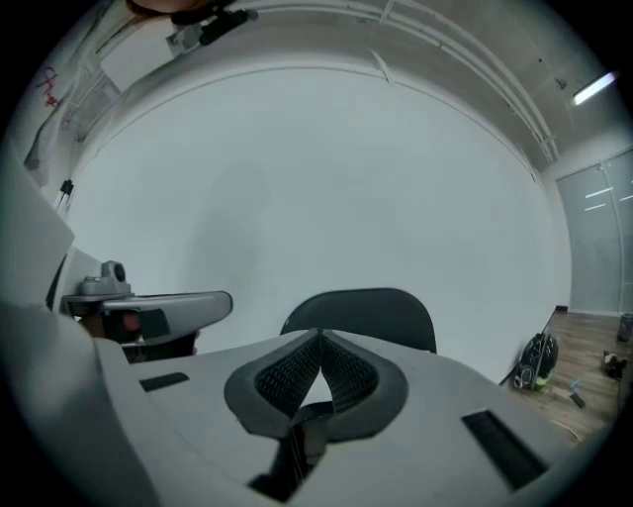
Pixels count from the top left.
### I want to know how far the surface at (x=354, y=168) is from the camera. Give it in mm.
The camera is 440 millimeters from the surface at (x=354, y=168).

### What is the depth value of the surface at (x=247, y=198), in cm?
The camera is 40.4 centimeters from the surface at (x=247, y=198).

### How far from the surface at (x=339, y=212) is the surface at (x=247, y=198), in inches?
Around 10.8 inches.

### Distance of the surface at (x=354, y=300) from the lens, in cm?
It's about 38.0 centimeters away.

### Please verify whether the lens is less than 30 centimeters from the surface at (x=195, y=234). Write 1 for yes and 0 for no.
0

